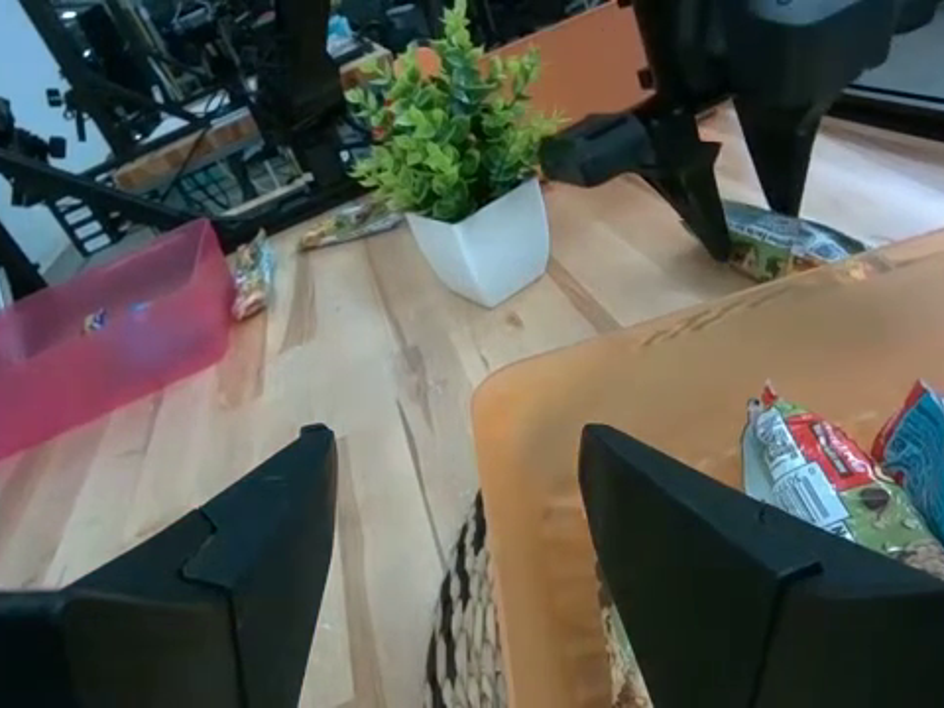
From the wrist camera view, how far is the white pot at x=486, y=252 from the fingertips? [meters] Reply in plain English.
Straight-line range from the fingertips to the white pot at x=486, y=252: 0.293 m.
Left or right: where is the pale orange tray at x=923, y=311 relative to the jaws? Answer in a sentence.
To center on the pale orange tray at x=923, y=311, the arm must translate right.
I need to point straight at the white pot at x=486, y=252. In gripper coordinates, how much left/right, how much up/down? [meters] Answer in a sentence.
In the gripper frame, pointing the fingers straight at the white pot at x=486, y=252 calls for a shift of 0.035 m to the right and 0.027 m down.
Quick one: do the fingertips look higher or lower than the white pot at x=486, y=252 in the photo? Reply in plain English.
In the photo, the fingertips appear lower than the white pot at x=486, y=252.
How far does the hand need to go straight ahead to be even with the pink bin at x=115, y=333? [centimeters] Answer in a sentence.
The gripper's remaining advance to be level with the pink bin at x=115, y=333 is 34.9 cm.
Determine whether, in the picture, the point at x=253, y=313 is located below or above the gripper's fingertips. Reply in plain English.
In the picture, the point at x=253, y=313 is above the gripper's fingertips.
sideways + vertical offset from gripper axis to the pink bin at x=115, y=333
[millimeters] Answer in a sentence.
To center the pink bin at x=115, y=333 on the tool axis, the gripper moves 230 mm to the left and 100 mm down.
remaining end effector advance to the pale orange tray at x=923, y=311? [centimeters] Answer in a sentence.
The approach depth from the fingertips to the pale orange tray at x=923, y=311 is about 11.0 cm.
